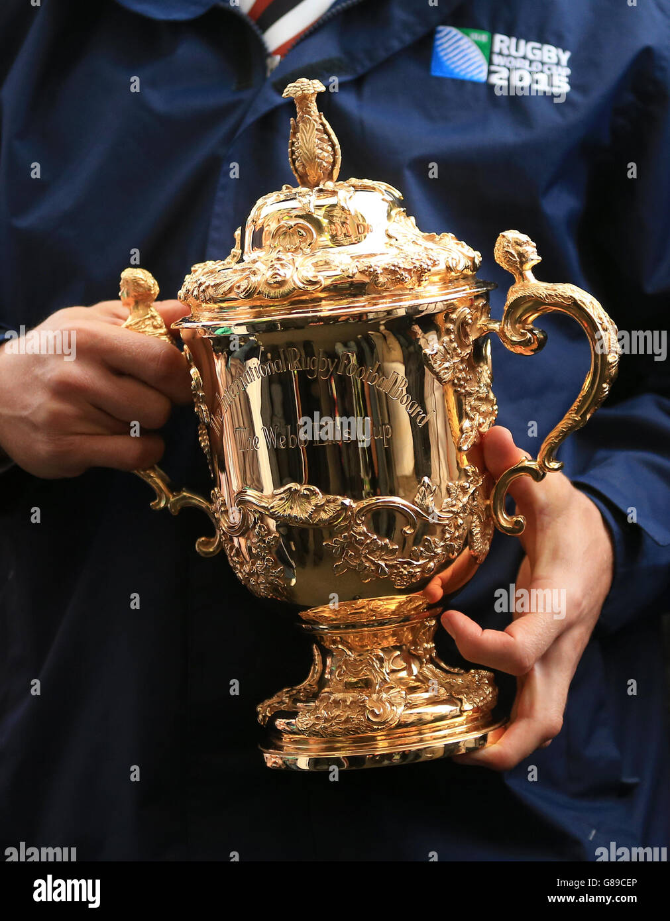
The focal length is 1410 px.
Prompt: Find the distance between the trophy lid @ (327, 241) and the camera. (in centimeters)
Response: 76.7 centimeters.

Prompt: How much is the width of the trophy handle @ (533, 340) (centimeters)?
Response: 6.2 centimeters.

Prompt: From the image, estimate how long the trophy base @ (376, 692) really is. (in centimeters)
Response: 13.6 centimeters.

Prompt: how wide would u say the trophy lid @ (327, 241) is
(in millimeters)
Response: 156 millimeters.

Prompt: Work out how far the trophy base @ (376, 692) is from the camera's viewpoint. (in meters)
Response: 0.806 meters.

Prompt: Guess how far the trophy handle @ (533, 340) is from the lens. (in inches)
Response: 30.9 inches.

